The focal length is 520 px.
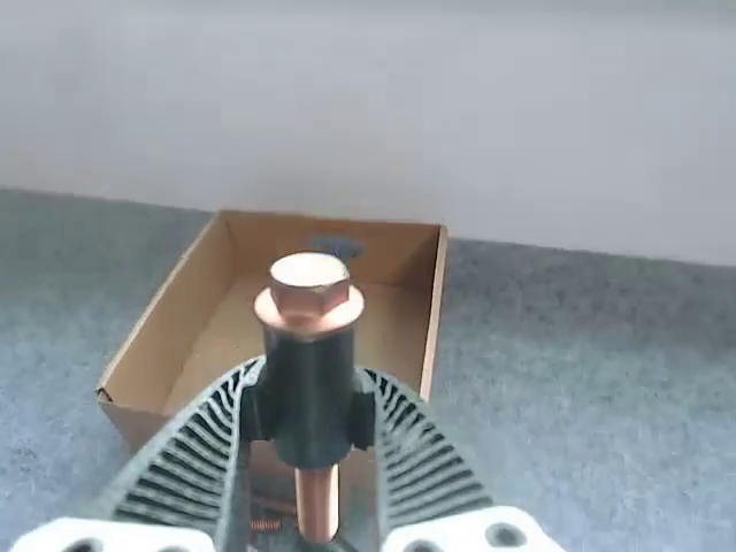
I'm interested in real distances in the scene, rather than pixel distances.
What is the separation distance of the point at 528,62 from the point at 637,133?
0.317 feet

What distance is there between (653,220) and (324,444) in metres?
0.398

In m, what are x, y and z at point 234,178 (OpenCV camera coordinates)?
(-0.119, -0.083, 0.489)

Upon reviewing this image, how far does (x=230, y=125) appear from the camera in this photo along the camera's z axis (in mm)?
451

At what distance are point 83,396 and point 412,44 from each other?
0.349 m

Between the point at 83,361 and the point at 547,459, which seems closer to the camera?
the point at 547,459

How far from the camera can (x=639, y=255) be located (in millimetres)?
445

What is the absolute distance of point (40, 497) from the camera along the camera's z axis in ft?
1.080

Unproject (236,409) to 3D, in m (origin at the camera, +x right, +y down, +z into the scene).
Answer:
(-0.024, 0.028, 0.103)

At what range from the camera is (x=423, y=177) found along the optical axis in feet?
1.454

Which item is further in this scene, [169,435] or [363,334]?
[363,334]

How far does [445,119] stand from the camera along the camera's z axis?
40.4cm

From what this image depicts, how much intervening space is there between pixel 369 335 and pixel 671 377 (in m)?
0.209

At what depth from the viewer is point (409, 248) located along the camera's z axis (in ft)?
1.338

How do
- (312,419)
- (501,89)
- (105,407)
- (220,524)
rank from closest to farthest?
(220,524) < (312,419) < (105,407) < (501,89)

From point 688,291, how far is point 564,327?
0.110 meters

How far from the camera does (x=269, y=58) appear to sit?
1.322 ft

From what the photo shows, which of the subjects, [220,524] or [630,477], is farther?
[630,477]

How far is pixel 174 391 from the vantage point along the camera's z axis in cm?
36.8

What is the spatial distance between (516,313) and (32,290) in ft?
1.366

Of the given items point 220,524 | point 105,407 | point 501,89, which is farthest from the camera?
point 501,89

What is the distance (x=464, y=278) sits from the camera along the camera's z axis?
1.450ft

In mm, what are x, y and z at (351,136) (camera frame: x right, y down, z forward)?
(-8, -109, 433)
